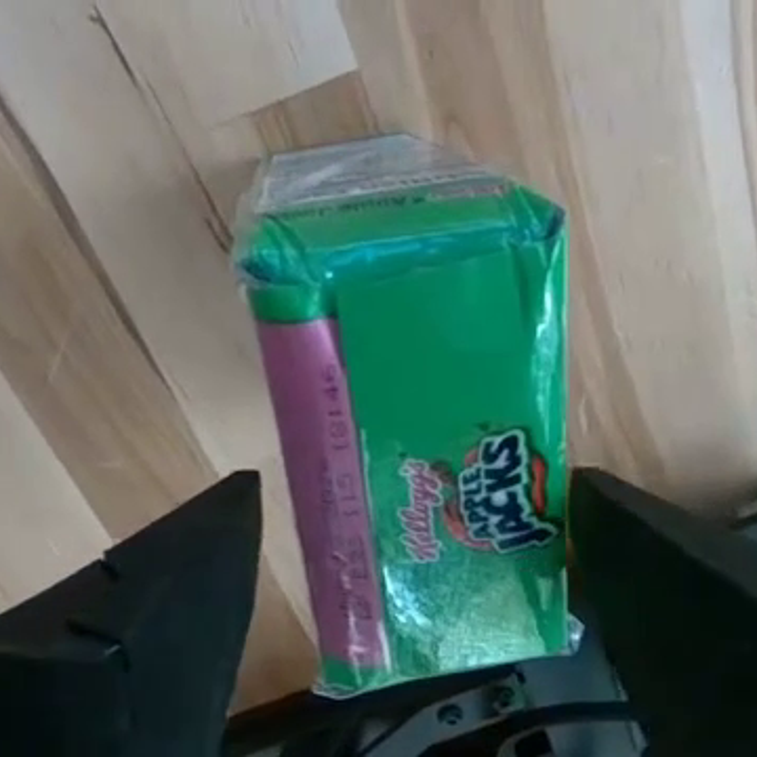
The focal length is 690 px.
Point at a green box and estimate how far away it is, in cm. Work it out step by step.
Position in the image: (408, 430)
Opposite edges: (278, 432), (565, 378)
Size in pixels = √((565 − 278)² + (432 − 378)²) = 292 px
Actual size ≈ 3.8 cm
Depth = focal length × actual size ÷ size in pixels = 690 × 3.8 ÷ 292 = 9.0 cm
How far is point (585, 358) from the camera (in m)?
0.225
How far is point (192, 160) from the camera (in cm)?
18.9
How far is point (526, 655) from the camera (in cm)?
10.5
